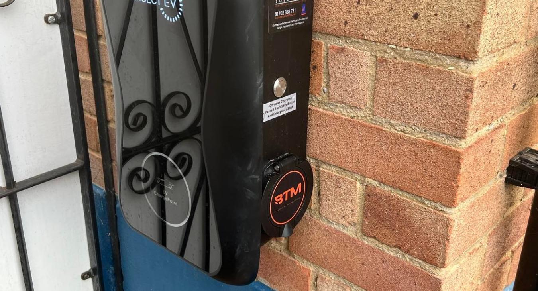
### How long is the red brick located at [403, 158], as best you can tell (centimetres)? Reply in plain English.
The longest measurement of the red brick located at [403, 158] is around 21.1 centimetres.

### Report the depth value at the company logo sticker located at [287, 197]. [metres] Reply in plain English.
The company logo sticker located at [287, 197] sits 0.897 metres from the camera.

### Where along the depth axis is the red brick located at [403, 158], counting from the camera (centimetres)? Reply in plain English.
The camera sees the red brick located at [403, 158] at a depth of 84.7 centimetres.

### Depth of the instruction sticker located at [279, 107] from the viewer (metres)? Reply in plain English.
The range from the camera to the instruction sticker located at [279, 107] is 0.856 metres.

